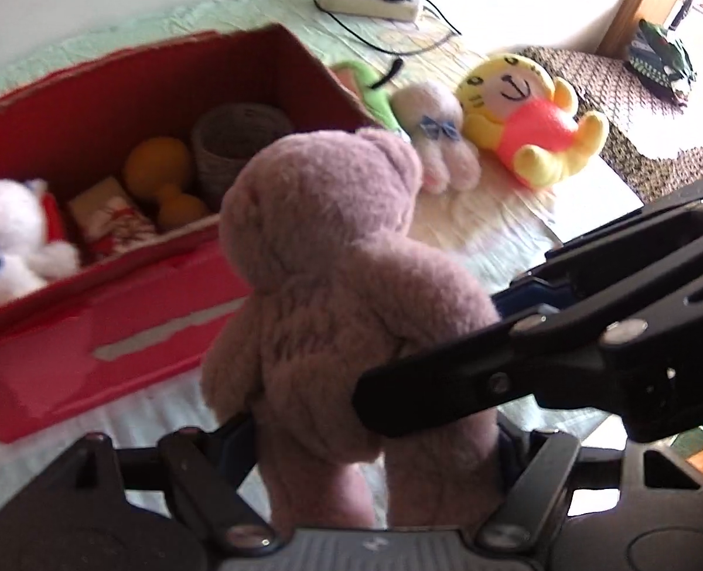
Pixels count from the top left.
Check if the fluffy pink teddy bear @ (331,265) is closer to camera than the small pink plush @ (439,136). Yes
Say which is nearer to the lens: the orange toy @ (161,171) or point (367,555). point (367,555)
What is the true 3D distance from point (112,126) to the orange toy @ (161,171) in inches? Number only. 2.2
i need the depth for point (358,113)
Measure in inches. Number only. 9.3
How far away from the viewer does the yellow plush @ (530,119) sit in inches? Number only. 15.3
Where along the depth axis is the open red box @ (73,359), counting from the camera in inches? Number only. 7.4
What's the range from the camera to the woven basket @ (243,142) in inches? Number only. 14.4
How far is point (553,272) from where the picture was taken in inches? Number only. 4.6
